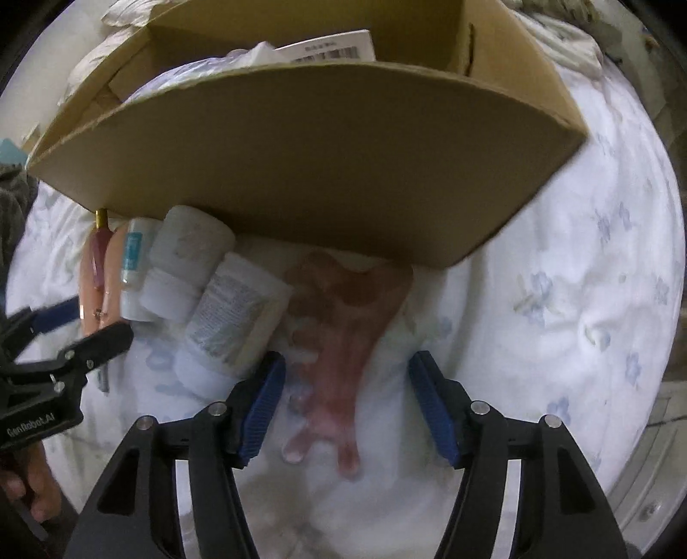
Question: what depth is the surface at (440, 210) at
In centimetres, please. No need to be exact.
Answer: 7 cm

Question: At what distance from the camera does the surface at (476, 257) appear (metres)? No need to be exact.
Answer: 0.12 m

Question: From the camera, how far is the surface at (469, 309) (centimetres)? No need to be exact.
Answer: 11 cm

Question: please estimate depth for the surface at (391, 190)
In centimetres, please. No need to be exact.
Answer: 6 cm

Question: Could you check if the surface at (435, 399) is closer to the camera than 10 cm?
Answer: yes

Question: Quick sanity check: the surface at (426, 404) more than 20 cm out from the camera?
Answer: no

